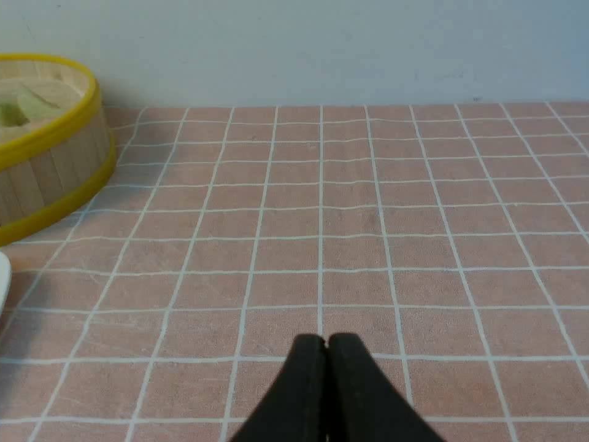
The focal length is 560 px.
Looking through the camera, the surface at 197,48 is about 58.4 cm away.
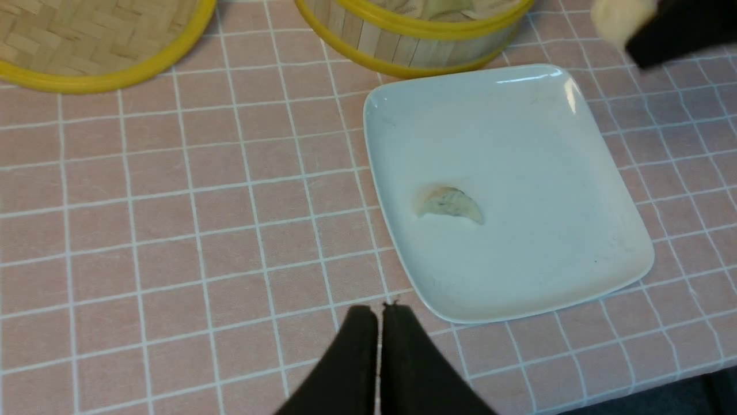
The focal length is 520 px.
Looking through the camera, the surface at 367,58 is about 50.0 cm away.
